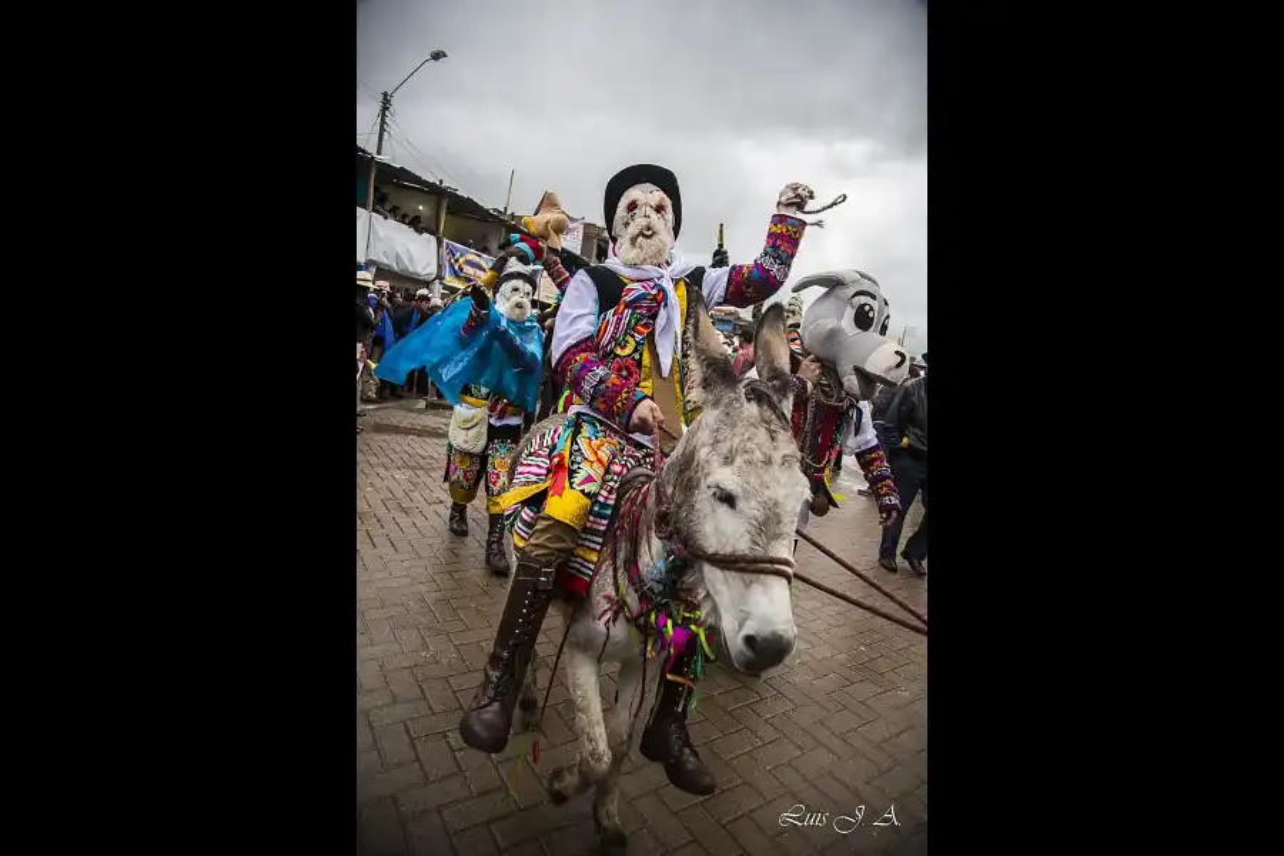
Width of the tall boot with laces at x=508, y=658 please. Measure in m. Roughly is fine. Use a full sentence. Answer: The width across the tall boot with laces at x=508, y=658 works out to 0.1 m.
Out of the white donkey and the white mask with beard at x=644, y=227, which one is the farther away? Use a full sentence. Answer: Of the white donkey and the white mask with beard at x=644, y=227, the one farther from the camera is the white mask with beard.
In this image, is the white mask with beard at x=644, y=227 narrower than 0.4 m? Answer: yes
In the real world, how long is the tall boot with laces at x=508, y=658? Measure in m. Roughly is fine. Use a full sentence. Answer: The estimated length of the tall boot with laces at x=508, y=658 is 0.5 m.
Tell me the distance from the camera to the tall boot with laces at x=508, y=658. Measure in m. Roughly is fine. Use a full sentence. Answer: From the lens, the tall boot with laces at x=508, y=658 is about 1.5 m away.
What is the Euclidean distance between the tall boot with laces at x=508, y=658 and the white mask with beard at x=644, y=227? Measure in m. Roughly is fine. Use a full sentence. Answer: The direct distance between the tall boot with laces at x=508, y=658 and the white mask with beard at x=644, y=227 works out to 1.2 m.
